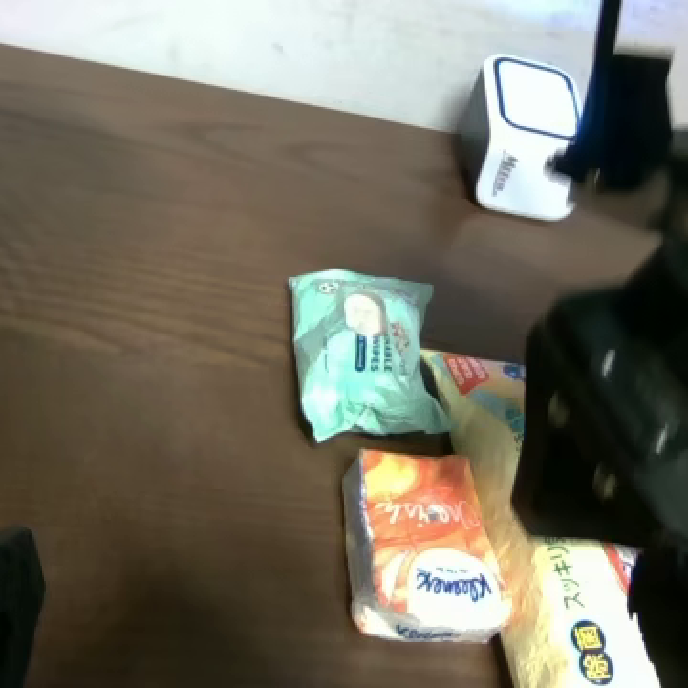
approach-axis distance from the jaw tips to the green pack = 7.2 inches.
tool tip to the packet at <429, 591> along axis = 3.6 inches.
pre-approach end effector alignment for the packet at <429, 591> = 1.4 inches to the right / 4.2 inches down.
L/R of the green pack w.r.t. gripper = Right.
